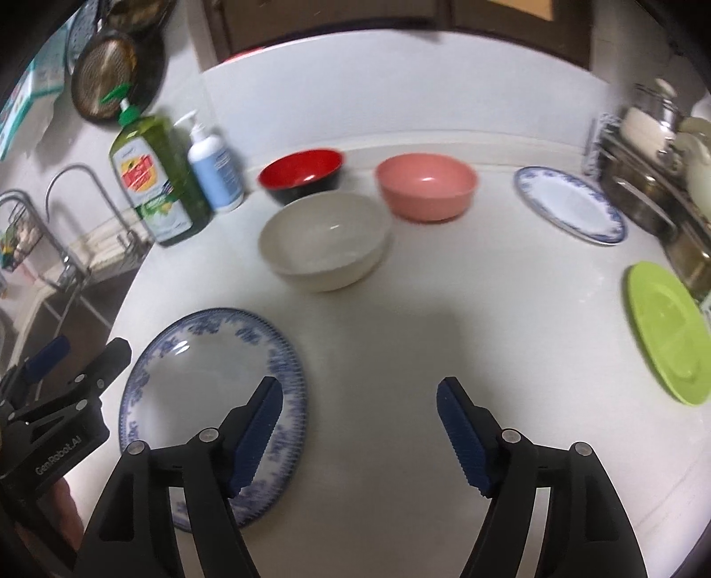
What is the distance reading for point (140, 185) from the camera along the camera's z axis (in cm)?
26.8

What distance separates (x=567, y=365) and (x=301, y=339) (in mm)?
240

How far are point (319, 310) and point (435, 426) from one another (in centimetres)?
14.4

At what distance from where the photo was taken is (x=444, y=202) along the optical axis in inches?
10.41

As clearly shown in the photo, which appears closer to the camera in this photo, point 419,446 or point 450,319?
point 419,446

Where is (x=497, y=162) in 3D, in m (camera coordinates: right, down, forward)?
(0.248, -0.259, 0.401)

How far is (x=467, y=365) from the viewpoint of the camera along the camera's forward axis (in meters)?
0.204

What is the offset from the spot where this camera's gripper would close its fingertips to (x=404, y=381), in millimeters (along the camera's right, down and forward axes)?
(33, 22, 75)

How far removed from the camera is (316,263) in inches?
11.43

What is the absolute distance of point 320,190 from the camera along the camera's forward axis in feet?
1.010

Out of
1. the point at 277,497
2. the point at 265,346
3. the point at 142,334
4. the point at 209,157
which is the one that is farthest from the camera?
the point at 209,157

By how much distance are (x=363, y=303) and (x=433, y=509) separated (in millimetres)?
184

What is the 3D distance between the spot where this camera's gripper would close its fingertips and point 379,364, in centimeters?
8.8

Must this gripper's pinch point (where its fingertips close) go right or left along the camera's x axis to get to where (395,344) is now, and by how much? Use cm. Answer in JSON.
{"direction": "right", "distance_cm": 2.9}

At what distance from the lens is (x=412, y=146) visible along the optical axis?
38.5cm

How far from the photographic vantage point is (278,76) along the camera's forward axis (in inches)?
11.16

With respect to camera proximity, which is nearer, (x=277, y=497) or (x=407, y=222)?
(x=277, y=497)

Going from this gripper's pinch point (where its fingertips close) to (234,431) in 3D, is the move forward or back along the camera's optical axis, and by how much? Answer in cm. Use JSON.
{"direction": "back", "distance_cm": 5.6}

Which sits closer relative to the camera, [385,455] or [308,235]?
[385,455]

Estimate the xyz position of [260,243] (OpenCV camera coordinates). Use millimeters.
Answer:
(-96, -59, 247)

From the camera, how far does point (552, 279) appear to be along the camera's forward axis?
0.798 feet

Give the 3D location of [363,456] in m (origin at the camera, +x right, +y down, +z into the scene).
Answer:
(0.003, 0.106, 0.173)

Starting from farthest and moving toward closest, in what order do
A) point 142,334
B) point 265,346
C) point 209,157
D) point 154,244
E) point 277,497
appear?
point 154,244 → point 209,157 → point 142,334 → point 265,346 → point 277,497

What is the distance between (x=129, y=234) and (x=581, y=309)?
2.233 feet

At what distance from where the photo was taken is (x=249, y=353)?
22.4 cm

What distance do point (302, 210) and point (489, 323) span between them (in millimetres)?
224

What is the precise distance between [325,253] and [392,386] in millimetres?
166
